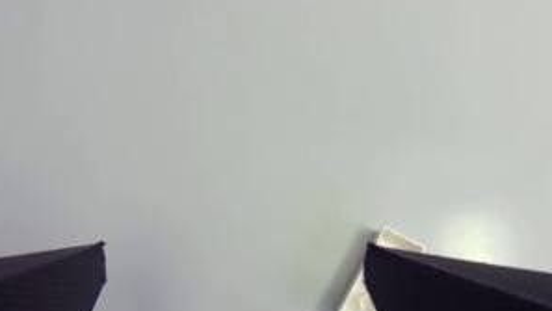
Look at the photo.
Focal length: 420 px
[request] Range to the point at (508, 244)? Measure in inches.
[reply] Somewhere near 10.8 inches.
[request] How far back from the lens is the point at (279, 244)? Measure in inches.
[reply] 11.1 inches or so.
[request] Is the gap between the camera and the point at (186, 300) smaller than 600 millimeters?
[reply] Yep.
